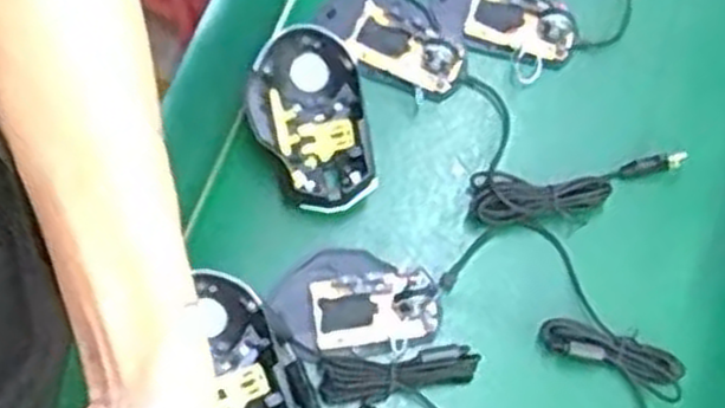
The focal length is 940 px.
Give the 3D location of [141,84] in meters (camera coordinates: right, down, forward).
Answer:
(-0.087, -0.047, 0.392)

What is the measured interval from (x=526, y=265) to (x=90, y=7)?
350mm

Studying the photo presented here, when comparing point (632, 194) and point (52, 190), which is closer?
point (52, 190)

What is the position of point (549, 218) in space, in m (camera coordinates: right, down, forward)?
(0.129, 0.009, 0.638)

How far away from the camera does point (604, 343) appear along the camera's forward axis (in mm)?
605

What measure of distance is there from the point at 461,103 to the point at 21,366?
0.364m

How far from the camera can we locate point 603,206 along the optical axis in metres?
0.655

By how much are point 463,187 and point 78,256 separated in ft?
1.089

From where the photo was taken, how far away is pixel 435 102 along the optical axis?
68.2 centimetres

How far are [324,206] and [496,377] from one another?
161 millimetres

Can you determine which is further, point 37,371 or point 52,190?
point 37,371

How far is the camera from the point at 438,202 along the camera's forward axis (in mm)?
647

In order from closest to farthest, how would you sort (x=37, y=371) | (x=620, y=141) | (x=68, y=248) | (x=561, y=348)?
1. (x=68, y=248)
2. (x=37, y=371)
3. (x=561, y=348)
4. (x=620, y=141)

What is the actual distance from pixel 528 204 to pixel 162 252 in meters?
0.330

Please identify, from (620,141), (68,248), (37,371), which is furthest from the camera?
(620,141)

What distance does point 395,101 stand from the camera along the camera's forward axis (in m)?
0.683

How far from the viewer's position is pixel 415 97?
2.234ft

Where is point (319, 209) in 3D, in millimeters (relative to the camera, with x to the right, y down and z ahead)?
(-27, 4, 617)

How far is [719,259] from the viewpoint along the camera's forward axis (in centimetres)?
63.8

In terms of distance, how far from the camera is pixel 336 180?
2.068 ft

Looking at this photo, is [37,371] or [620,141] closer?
[37,371]

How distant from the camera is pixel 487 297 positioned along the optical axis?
0.624 metres

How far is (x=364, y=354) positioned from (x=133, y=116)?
27.1 centimetres
